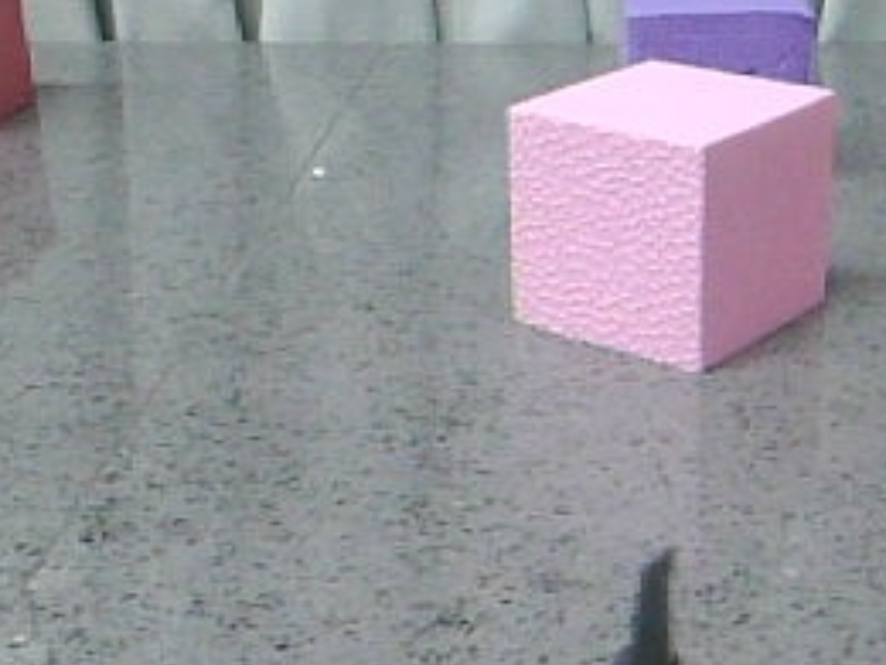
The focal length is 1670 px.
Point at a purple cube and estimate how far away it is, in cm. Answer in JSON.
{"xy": [747, 28], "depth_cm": 53.5}
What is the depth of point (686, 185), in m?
0.400
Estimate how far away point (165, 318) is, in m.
0.455
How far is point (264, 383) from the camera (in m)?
0.414
